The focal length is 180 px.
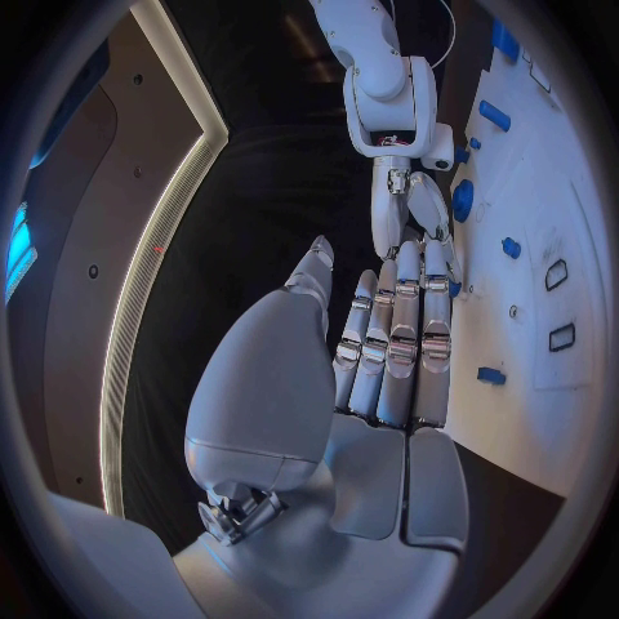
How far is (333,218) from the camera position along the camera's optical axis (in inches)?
27.89

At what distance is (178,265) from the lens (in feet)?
3.100

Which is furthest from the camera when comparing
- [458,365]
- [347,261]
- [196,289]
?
[196,289]

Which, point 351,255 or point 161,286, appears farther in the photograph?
point 161,286

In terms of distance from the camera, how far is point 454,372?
0.193 metres

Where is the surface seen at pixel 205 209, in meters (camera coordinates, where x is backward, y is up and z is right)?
(-1.001, 0.556, -0.727)

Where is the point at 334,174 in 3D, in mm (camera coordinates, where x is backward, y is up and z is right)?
(-759, 532, 110)

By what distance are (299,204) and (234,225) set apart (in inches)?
15.18

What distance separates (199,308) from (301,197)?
0.683m

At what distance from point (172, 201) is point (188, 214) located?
0.544ft

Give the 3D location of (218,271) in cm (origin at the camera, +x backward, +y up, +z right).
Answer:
(-82.4, 16.3, -48.1)

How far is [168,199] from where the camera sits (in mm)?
942

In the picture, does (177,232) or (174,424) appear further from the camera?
(177,232)

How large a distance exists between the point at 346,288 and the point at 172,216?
1318mm

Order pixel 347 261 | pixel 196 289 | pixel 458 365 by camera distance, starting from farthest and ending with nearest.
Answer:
pixel 196 289
pixel 347 261
pixel 458 365

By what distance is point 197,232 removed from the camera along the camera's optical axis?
3.151 ft

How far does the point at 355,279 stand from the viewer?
2.051 ft

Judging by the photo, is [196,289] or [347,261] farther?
[196,289]

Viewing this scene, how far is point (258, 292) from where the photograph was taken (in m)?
0.727

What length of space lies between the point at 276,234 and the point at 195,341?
0.587 meters

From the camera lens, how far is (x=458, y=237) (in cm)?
23.4

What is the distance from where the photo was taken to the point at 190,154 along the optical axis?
990 mm

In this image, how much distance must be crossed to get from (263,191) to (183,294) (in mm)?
660
